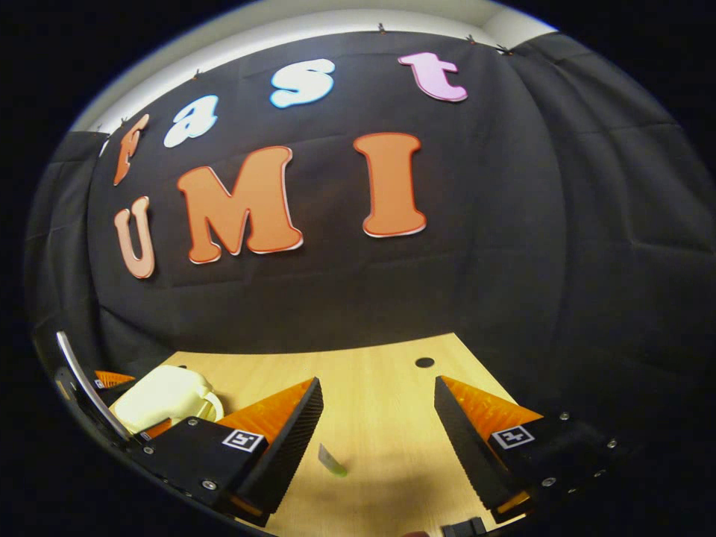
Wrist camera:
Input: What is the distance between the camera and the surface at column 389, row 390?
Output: about 483mm
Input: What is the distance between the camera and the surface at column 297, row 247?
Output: about 597mm
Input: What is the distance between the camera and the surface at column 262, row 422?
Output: about 85mm
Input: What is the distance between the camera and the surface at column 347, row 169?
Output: about 547mm
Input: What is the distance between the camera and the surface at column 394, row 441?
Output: about 325mm
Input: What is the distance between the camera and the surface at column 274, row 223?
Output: about 574mm
